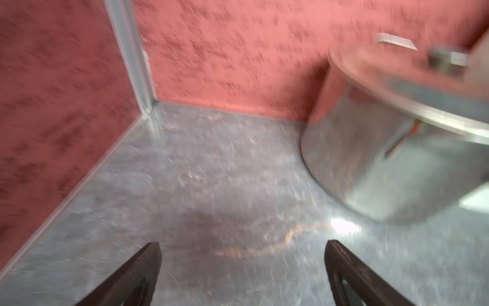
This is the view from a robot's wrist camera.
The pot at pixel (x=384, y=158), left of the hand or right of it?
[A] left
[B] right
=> [B] right
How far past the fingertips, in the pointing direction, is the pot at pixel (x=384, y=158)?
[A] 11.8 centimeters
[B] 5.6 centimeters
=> [A] 11.8 centimeters
